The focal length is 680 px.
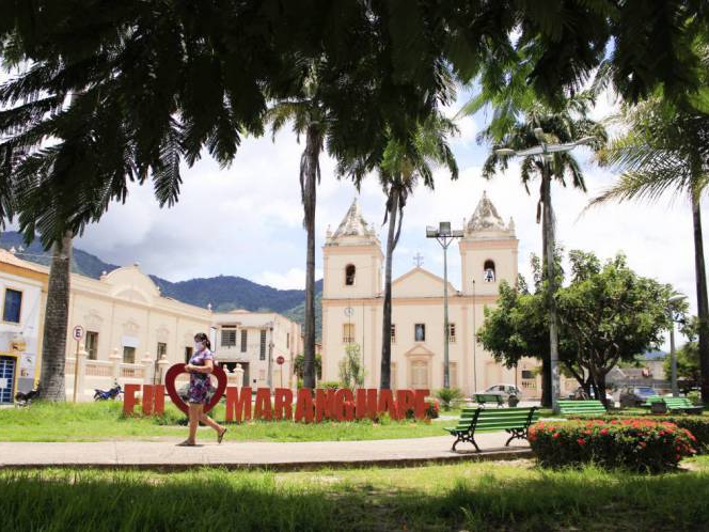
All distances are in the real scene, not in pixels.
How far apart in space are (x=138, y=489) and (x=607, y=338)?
2557cm

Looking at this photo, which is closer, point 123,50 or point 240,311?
point 123,50

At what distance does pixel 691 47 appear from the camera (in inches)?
132

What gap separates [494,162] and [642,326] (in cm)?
967

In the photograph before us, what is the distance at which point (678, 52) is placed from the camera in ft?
9.85

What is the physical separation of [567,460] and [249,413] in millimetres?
9745

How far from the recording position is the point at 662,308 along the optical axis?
28.8m

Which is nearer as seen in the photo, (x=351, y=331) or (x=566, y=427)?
(x=566, y=427)

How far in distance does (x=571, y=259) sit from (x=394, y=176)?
85.2 feet

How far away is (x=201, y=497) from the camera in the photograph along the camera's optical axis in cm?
495

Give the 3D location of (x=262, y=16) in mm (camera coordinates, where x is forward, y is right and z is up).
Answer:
(2798, -383, 1032)

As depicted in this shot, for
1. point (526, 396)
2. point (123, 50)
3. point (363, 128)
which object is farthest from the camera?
point (526, 396)

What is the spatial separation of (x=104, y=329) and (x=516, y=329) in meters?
22.1

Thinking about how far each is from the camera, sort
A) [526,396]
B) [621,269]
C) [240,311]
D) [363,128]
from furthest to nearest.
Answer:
[240,311]
[526,396]
[621,269]
[363,128]

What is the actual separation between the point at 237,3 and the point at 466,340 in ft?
187

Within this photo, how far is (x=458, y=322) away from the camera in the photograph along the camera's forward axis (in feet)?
194

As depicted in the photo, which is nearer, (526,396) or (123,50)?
(123,50)

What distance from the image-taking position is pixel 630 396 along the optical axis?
106ft

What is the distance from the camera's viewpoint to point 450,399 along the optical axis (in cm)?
3096

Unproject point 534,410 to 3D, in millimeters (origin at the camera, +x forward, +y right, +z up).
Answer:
(11877, 3146, -2530)

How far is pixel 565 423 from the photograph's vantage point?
9.31m

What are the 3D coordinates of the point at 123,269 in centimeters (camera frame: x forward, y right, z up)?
(3992, -1369, -22)

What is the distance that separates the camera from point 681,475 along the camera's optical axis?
24.7 feet
